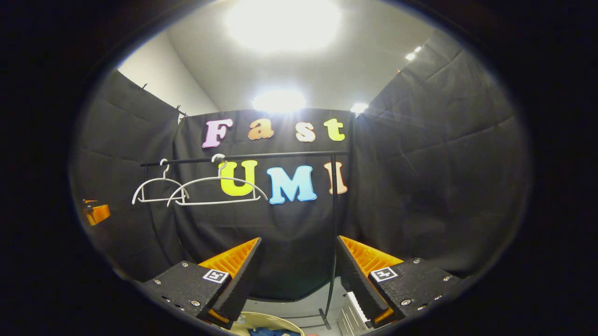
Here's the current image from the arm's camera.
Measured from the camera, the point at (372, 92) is 2.34 meters away.
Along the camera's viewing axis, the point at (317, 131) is 1.28 meters out.
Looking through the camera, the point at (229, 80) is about 1.91 meters away.
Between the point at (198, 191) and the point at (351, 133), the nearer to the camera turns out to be the point at (198, 191).
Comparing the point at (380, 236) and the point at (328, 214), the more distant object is the point at (328, 214).
